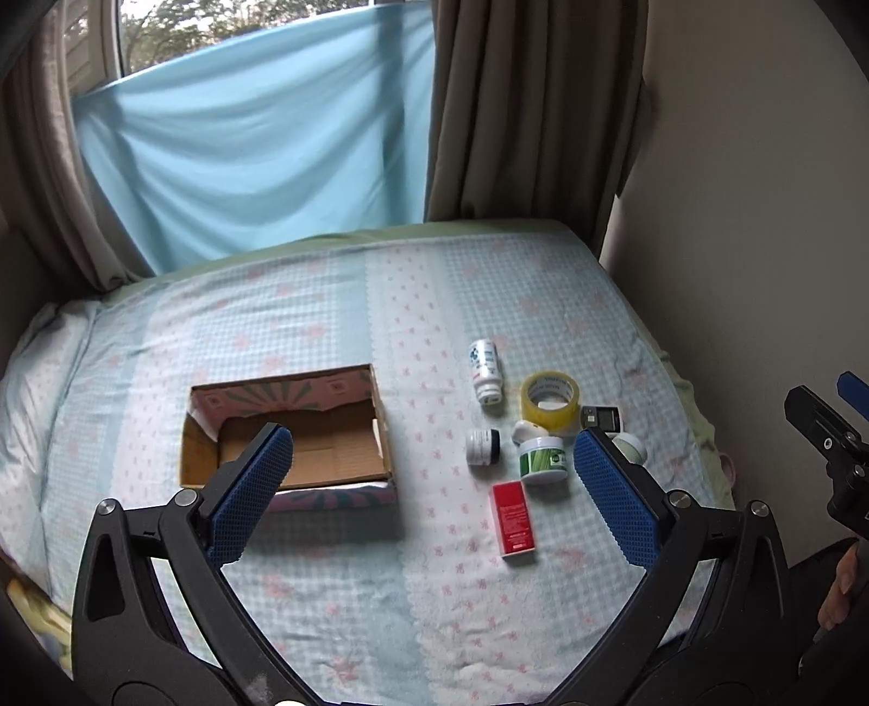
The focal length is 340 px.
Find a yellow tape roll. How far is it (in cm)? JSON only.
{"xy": [549, 399], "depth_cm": 55.0}
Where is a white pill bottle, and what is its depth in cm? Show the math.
Location: (484, 369)
Edge pixels: (481, 339), (492, 407)
Apparent size = √((492 − 481)² + (407 − 339)²) = 69 px
True size ≈ 11.8 cm
Distance from the camera = focal length × true size / apparent size = 340 × 11.8 / 69 = 58.1 cm
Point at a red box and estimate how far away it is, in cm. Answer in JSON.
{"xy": [514, 518], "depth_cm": 39.3}
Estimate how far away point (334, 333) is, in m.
0.639
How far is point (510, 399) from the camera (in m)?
0.551
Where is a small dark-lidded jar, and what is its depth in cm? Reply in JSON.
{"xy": [483, 447], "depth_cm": 45.3}
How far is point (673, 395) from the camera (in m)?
0.518
